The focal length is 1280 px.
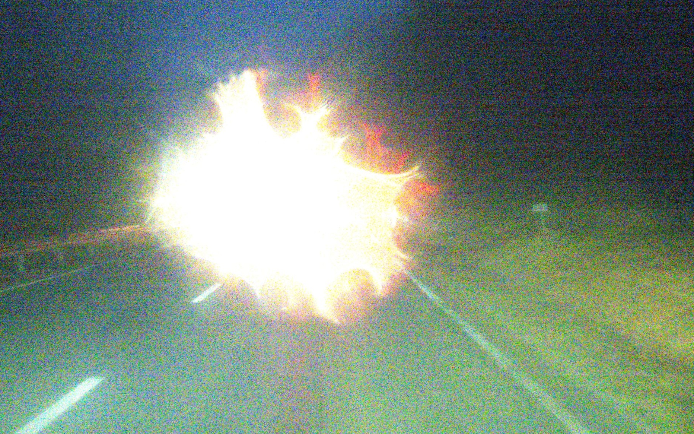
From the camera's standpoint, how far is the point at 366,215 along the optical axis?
34.5 m

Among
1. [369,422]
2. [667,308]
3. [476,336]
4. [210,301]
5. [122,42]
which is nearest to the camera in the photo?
[369,422]

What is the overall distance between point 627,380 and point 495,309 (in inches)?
250

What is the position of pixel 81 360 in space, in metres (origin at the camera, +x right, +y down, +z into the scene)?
(-2.50, 1.34, 12.03)

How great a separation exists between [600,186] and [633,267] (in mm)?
12806

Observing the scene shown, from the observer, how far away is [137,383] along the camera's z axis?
10.7 m

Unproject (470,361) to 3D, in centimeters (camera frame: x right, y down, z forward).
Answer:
(119, 138, 1227)

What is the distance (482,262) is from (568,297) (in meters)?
9.24

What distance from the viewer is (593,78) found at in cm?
3886

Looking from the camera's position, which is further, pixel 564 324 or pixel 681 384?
pixel 564 324

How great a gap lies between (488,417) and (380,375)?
8.37 feet

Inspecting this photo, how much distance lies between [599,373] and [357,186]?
2428 cm

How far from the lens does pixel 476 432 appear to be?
8.57 m

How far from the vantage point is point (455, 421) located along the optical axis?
9.01 metres

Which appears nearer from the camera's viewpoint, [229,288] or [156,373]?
[156,373]

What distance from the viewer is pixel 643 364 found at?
11.1 metres

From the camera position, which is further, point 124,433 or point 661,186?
point 661,186

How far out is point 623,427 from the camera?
8314 mm

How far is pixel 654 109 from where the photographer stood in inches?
1171

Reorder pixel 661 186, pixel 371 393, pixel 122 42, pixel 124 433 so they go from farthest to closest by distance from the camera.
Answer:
pixel 122 42, pixel 661 186, pixel 371 393, pixel 124 433

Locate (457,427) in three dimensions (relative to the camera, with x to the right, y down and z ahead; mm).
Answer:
(759, 1442, 8818)

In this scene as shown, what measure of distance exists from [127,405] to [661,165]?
21.6 meters

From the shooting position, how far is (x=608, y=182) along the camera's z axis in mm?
30030
